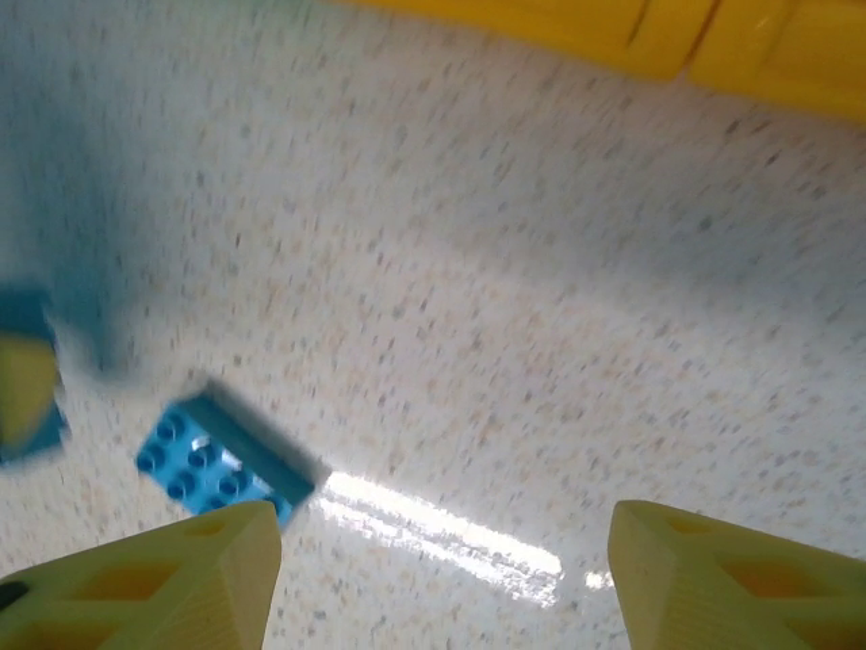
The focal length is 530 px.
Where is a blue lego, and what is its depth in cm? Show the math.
Pixel: (199, 454)
Edges: (189, 510), (252, 436)
Size in pixels = √((252 - 189)² + (510 - 436)²) = 97 px
Actual size ≈ 3.6 cm
Depth = focal length · actual size / size in pixels = 530 · 3.6 / 97 = 19.7 cm
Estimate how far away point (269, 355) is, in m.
0.212
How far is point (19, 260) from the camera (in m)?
0.233
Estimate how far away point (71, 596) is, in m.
0.062
